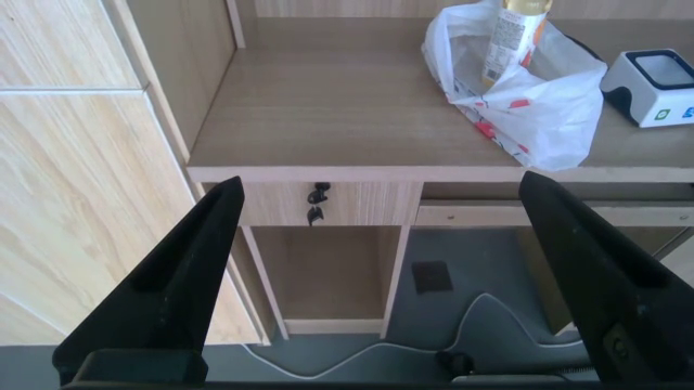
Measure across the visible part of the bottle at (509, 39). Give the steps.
True size ≈ 6.7 cm
Edges: (492, 34), (534, 48)
Apparent size = sqrt((534 - 492)^2 + (48 - 34)^2) = 44 px
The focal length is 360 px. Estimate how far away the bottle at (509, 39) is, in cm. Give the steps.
Distance = focal length * true size / apparent size = 360 * 6.7 / 44 = 54.8 cm
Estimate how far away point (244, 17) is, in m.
0.670
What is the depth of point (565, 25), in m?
0.765
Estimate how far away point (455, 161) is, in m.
0.479
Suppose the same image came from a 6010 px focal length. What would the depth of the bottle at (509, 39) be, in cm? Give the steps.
Distance = focal length * true size / apparent size = 6010 * 6.7 / 44 = 915.2 cm
